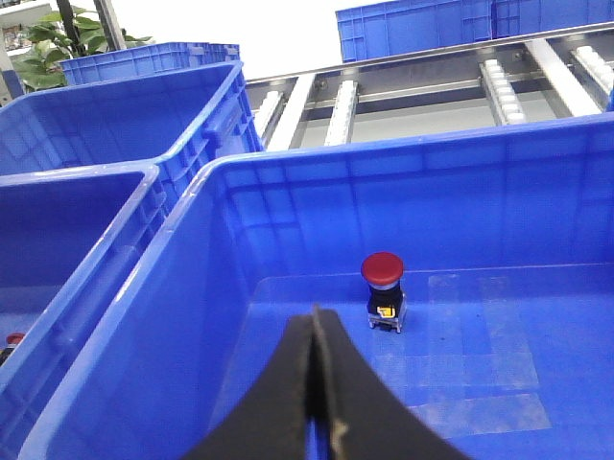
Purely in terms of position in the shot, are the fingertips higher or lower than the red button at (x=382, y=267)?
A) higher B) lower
B
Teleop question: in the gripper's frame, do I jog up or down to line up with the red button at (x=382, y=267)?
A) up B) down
B
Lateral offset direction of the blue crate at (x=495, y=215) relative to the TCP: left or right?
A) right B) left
A
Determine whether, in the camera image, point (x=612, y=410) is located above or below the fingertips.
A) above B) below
B
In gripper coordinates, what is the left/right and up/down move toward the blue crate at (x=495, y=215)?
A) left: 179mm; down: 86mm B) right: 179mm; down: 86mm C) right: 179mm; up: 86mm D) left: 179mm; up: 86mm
B
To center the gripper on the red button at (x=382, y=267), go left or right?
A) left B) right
B
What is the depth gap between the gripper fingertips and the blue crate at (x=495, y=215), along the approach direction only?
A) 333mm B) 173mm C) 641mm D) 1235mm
A
